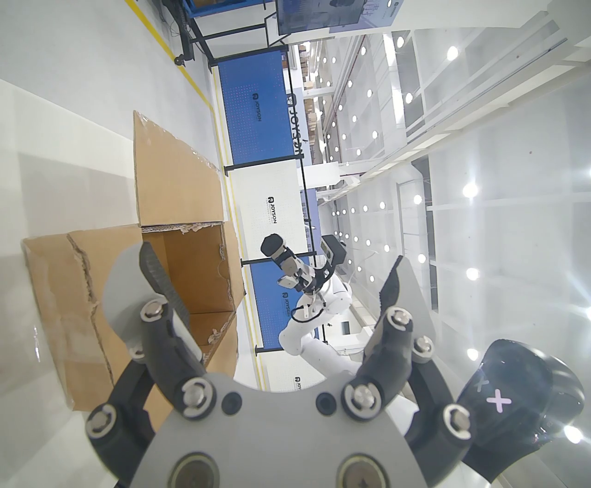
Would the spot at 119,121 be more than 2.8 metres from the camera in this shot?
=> No
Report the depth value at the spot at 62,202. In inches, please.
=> 11.7 inches
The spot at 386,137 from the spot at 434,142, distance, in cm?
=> 118.7 centimetres
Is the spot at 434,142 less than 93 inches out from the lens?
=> No
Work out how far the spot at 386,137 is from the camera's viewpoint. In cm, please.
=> 524.9 centimetres
